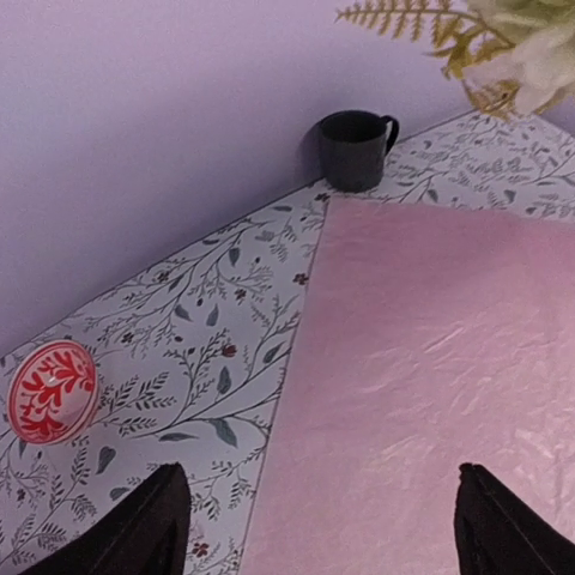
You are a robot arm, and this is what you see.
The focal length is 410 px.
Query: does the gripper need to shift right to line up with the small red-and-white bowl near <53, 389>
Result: no
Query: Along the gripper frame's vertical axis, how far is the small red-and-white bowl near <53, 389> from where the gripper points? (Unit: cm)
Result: down: 17.7
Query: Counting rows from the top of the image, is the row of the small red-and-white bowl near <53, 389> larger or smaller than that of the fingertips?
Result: smaller
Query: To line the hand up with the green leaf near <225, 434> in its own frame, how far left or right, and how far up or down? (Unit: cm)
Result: left: 8.9 / down: 19.4
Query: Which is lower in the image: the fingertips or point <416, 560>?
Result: point <416, 560>
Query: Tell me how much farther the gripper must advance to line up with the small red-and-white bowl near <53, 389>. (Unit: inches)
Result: 8.6
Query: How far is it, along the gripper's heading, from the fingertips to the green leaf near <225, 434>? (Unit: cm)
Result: 19.9
